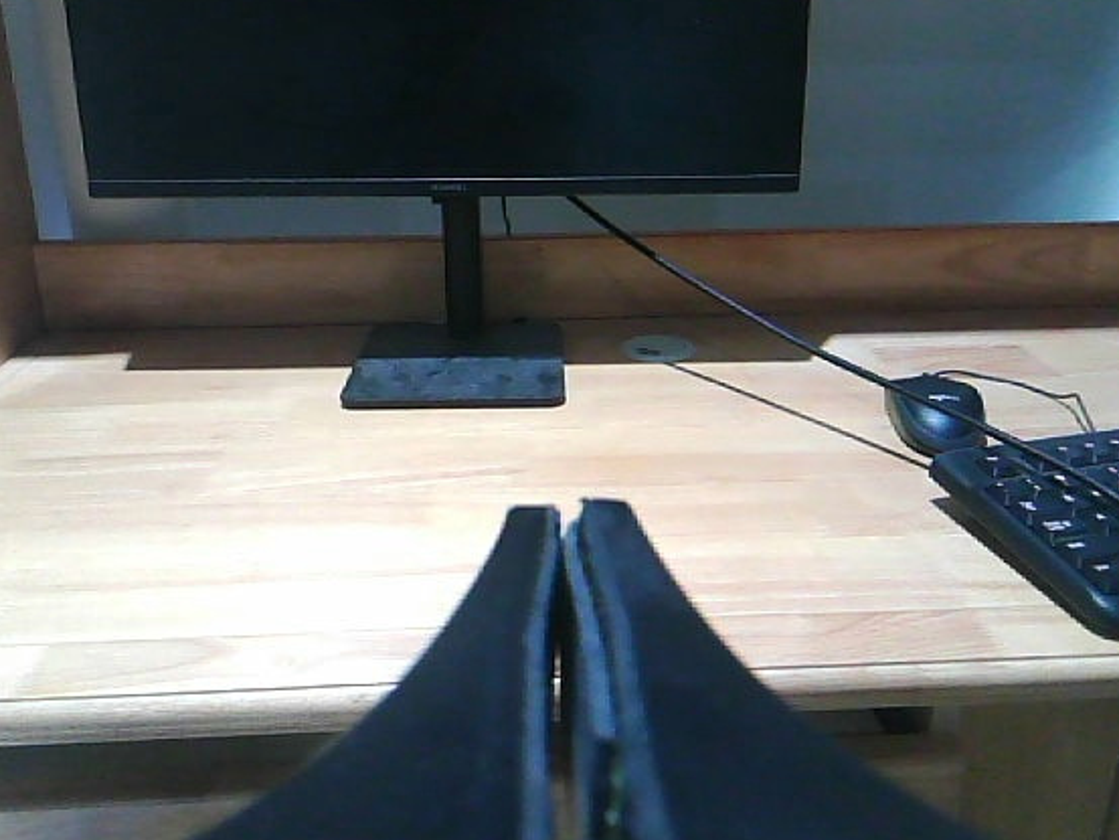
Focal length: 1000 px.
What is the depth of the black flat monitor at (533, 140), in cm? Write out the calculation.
Actual span ≈ 54.2 cm
Opposite edges: (81, 140), (800, 140)
Apparent span = 800 - 81 = 719 px
Distance from the camera = focal length · actual span / apparent span = 1000 · 54.2 / 719 = 75.4 cm
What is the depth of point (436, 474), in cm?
68.5
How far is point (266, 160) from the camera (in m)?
0.776
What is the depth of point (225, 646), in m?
0.511
